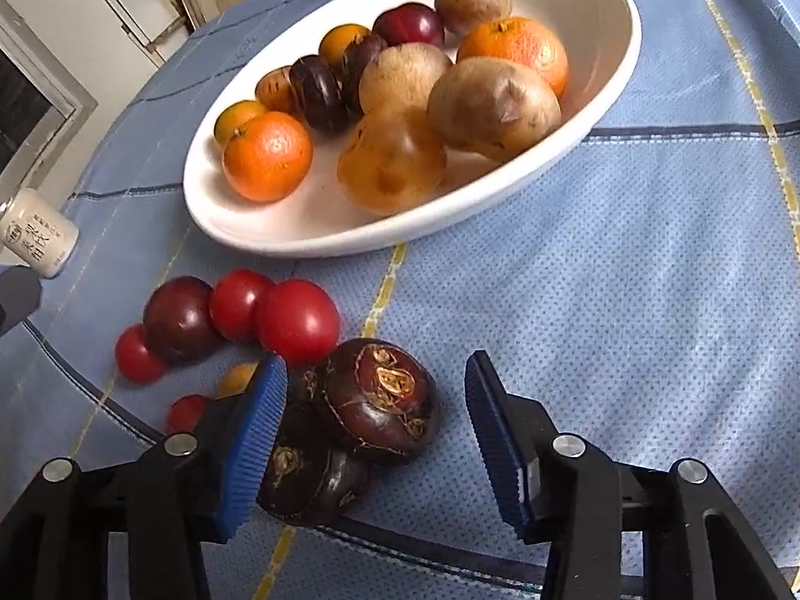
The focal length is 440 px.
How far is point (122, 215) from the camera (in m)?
0.342
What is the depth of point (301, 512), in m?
0.111
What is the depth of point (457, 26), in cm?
21.3
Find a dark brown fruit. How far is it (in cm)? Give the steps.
Location: (372, 396)
Edges: (331, 353), (423, 450)
Size in the image = √((423 - 331)² + (450 - 353)²) = 134 px
Actual size ≈ 3.7 cm
Distance = focal length · actual size / size in the image = 440 · 3.7 / 134 = 12.1 cm
